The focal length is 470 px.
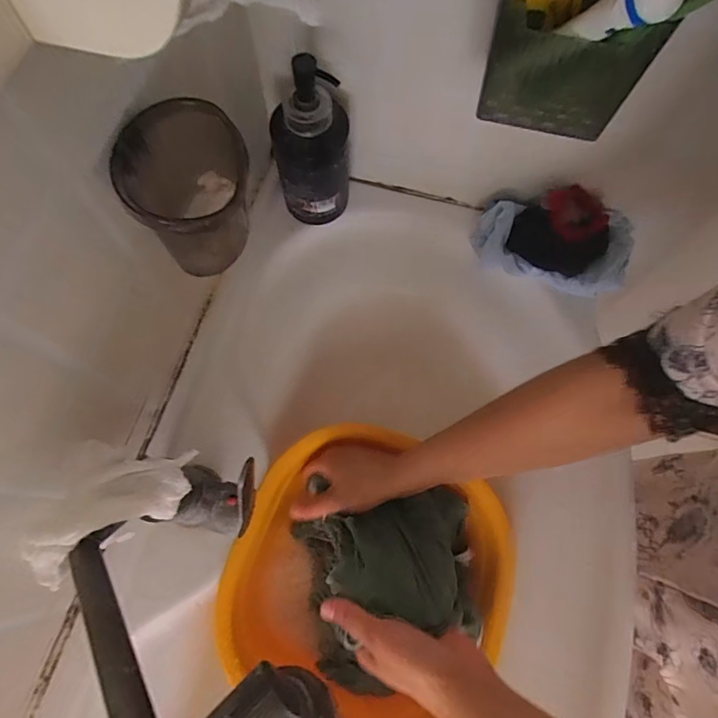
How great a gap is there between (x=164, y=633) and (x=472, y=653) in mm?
281

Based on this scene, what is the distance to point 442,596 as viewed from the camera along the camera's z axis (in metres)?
0.389

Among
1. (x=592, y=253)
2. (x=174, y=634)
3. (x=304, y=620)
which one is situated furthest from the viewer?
(x=592, y=253)

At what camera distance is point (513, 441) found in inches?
15.41

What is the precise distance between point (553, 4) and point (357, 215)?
0.306 m

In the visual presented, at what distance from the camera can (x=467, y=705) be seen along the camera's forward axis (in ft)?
1.013

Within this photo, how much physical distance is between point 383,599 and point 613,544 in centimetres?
29.4

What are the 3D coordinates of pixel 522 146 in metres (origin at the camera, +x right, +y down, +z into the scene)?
(0.166, -0.216, 0.479)

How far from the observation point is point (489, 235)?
0.546m

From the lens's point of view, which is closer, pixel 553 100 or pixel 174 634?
pixel 553 100

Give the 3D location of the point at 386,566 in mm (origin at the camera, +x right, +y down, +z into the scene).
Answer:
(23, 175, 398)

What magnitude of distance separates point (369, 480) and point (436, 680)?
0.163m

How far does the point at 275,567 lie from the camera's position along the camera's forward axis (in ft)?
1.735

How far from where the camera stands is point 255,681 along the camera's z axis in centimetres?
19.5

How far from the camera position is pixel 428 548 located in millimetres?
435

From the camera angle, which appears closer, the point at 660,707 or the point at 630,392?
the point at 630,392

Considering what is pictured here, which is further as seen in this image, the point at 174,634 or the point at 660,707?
the point at 660,707

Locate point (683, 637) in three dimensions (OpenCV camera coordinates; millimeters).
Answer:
(274, 235, 398)

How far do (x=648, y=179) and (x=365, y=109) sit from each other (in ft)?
0.992

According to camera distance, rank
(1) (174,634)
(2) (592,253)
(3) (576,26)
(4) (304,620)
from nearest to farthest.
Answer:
1. (3) (576,26)
2. (1) (174,634)
3. (4) (304,620)
4. (2) (592,253)

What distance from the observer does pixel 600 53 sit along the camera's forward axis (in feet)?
1.021

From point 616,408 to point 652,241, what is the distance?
295 millimetres

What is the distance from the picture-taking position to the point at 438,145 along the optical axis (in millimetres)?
538
